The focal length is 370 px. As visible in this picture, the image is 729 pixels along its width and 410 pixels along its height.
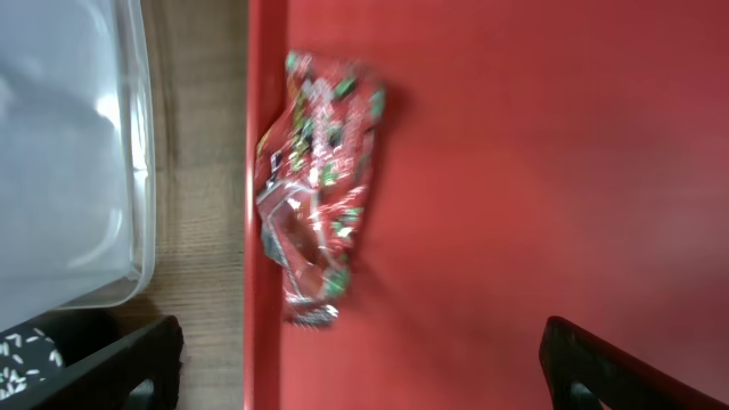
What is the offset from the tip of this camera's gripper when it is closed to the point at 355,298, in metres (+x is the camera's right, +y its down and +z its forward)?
(-0.004, 0.014, 0.095)

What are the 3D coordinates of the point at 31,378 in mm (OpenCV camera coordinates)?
(-183, 95, 201)

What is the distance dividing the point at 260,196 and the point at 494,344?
0.452ft

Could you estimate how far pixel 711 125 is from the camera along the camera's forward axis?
178mm

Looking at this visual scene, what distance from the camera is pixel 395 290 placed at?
0.189 m

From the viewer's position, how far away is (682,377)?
0.182 meters

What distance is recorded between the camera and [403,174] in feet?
0.612

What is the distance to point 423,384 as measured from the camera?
19.0cm

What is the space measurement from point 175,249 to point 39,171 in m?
0.083

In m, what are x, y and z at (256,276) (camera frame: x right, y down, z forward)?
(-0.052, 0.034, 0.177)

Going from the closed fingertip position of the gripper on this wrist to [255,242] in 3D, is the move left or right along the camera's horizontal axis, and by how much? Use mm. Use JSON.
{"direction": "left", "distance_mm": 51}

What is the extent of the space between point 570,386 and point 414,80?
5.77 inches

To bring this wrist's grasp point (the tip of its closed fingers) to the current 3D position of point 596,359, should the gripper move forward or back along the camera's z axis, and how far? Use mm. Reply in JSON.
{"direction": "back", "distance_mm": 22}

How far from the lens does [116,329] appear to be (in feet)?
0.657

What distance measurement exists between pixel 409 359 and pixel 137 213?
160 millimetres

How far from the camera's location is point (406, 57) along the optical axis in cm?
18.4

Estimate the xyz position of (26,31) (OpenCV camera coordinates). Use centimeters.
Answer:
(-17.5, -9.1, 19.0)

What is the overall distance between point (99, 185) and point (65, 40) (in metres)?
0.077

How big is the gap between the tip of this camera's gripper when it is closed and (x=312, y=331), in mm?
105

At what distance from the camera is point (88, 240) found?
19.4 cm

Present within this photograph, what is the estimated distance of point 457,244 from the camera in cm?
18.6

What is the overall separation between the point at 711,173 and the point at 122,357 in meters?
0.246
